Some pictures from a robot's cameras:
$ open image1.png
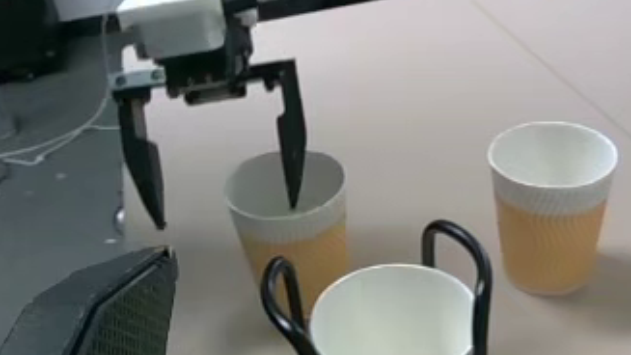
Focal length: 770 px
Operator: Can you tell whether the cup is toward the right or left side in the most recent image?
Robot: Right
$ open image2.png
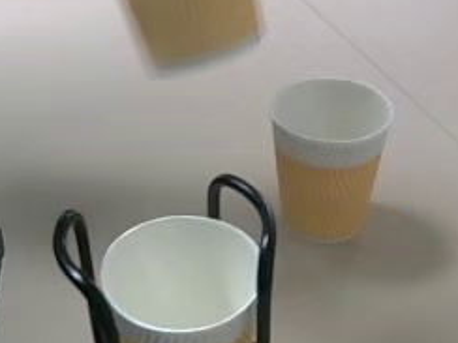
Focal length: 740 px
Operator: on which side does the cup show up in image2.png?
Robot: Right
